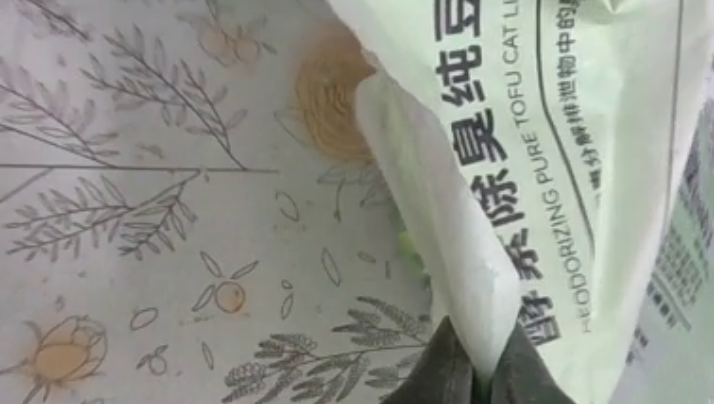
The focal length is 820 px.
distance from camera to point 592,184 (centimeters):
15
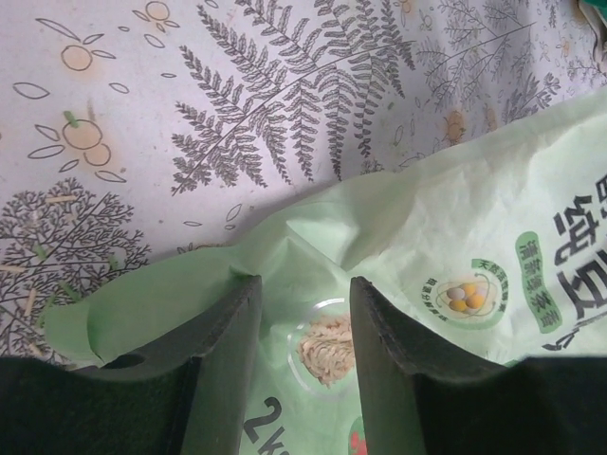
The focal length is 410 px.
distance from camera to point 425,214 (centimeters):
17
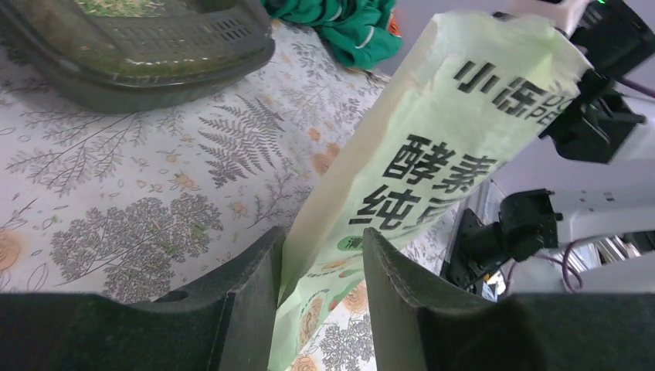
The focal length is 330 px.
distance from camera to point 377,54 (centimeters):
63
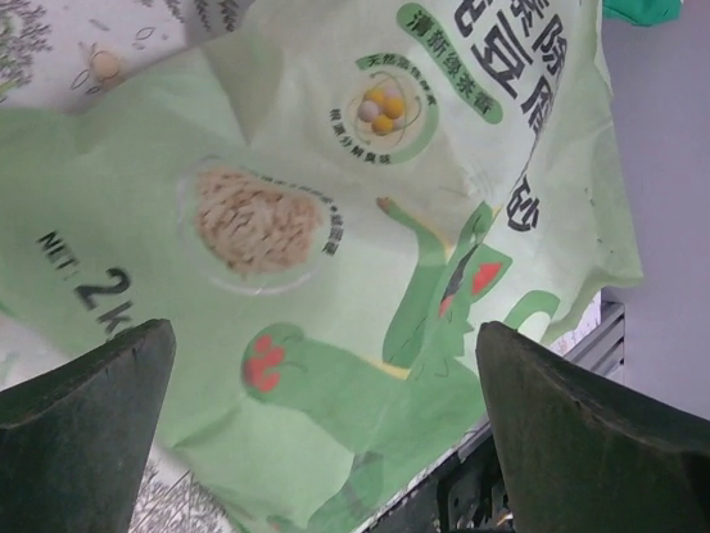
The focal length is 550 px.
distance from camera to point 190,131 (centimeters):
19
